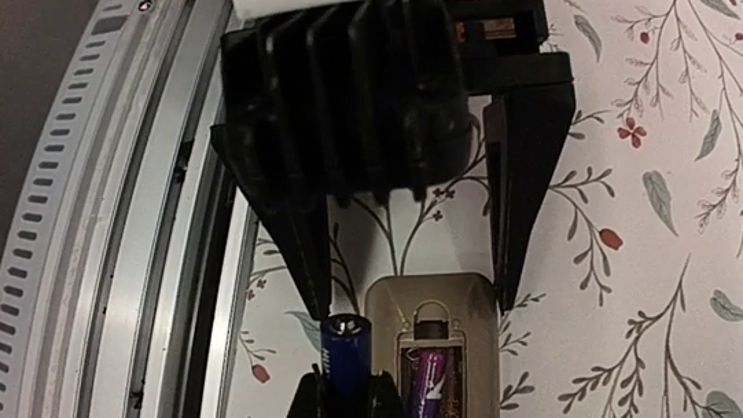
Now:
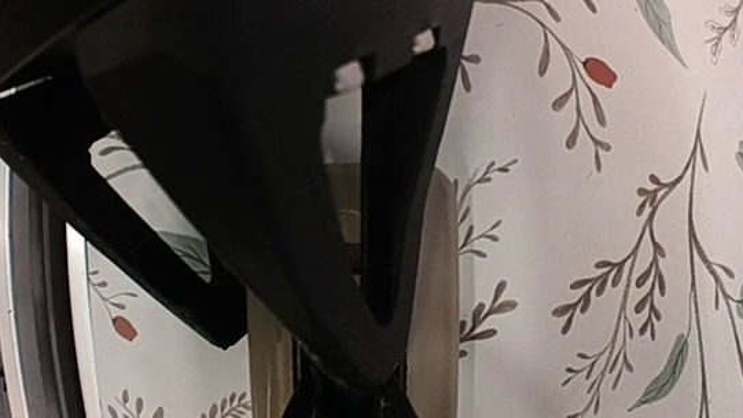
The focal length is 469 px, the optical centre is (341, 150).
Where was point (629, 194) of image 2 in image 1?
[621, 323]
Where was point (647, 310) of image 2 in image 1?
[628, 405]
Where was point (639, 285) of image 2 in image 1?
[623, 386]
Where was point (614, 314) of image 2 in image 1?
[602, 404]
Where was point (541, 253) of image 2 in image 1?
[554, 357]
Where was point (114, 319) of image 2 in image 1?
[254, 366]
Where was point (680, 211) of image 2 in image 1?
[659, 337]
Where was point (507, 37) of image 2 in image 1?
[549, 213]
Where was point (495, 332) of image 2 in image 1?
[517, 406]
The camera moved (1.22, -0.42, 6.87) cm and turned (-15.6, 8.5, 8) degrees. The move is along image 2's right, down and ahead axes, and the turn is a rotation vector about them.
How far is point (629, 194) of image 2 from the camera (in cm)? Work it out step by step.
In image 1: (621, 323)
Lens distortion: too large to triangulate
Estimated depth: about 11.4 cm
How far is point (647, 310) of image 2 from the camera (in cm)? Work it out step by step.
In image 1: (628, 405)
Lens distortion: too large to triangulate
Estimated depth: about 10.8 cm
